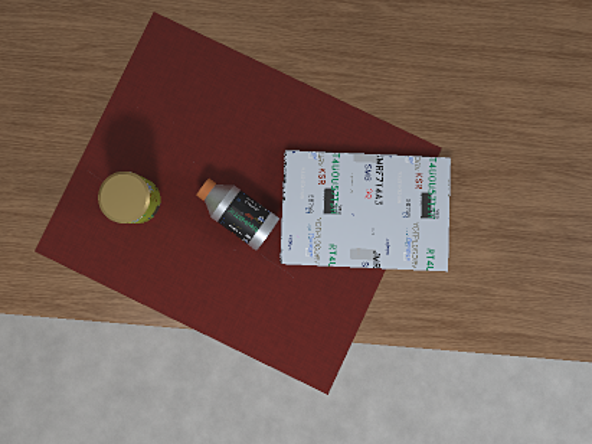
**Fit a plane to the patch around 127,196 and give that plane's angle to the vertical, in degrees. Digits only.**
90

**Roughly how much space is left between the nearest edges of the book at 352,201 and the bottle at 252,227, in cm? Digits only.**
0.6

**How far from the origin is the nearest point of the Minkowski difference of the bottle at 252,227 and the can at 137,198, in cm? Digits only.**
5.3

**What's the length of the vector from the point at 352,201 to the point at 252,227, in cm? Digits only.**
15.1

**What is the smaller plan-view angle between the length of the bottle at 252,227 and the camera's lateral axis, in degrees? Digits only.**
36

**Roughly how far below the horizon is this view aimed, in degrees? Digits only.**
85

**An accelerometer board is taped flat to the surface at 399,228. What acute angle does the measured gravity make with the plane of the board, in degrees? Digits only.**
90

